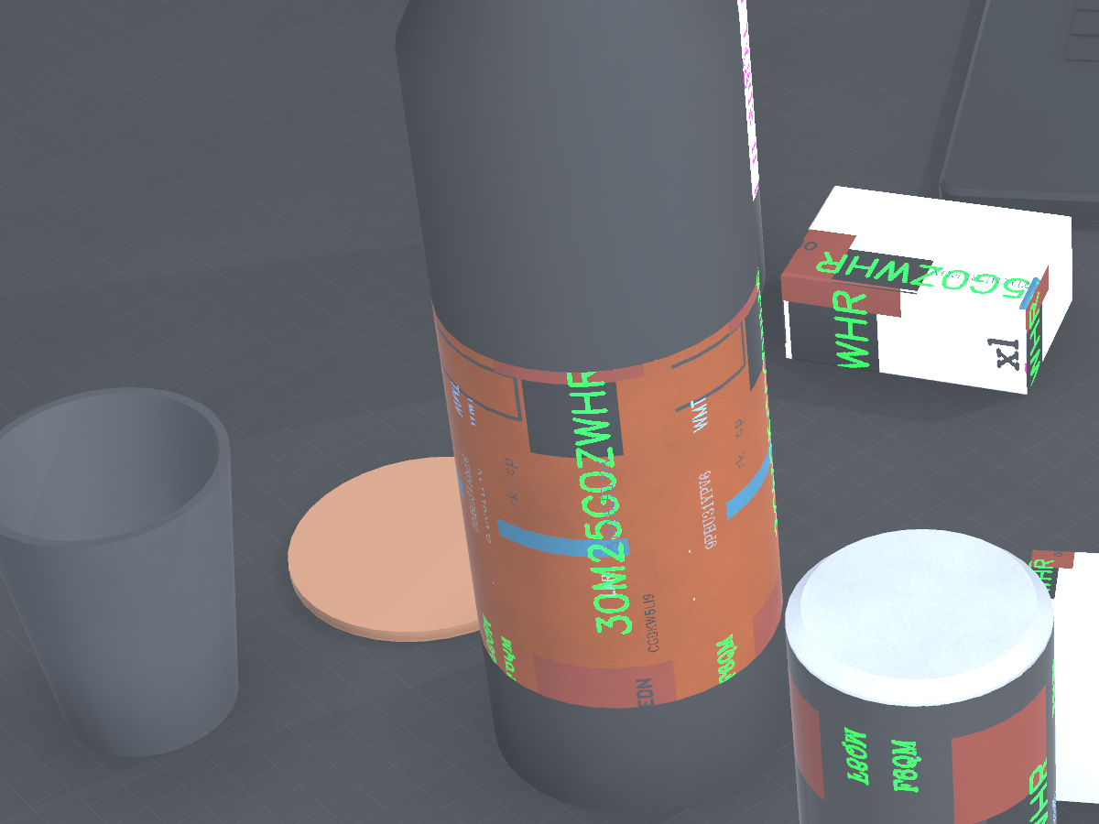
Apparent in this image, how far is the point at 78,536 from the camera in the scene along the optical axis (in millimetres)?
980

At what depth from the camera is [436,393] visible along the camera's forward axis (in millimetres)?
1101

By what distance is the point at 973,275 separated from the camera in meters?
1.063

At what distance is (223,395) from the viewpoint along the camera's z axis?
1.112 m

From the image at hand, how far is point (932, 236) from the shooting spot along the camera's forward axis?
42.69 inches

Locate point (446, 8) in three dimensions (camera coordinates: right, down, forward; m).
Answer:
(-0.025, -0.100, 0.798)

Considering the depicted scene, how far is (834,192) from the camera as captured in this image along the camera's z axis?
1112 mm

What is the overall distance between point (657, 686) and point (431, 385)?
9.29 inches

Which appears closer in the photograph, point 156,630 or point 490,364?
point 490,364

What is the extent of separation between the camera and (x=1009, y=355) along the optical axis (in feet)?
3.474

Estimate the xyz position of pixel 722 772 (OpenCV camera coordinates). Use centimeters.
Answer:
(4.9, 10.3, 92.3)

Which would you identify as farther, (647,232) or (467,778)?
(467,778)

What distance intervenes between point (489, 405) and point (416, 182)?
0.062m

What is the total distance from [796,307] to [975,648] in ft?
1.035

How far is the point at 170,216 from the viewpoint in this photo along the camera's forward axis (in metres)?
1.210

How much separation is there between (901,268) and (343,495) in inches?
7.83

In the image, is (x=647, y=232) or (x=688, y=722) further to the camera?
(x=688, y=722)
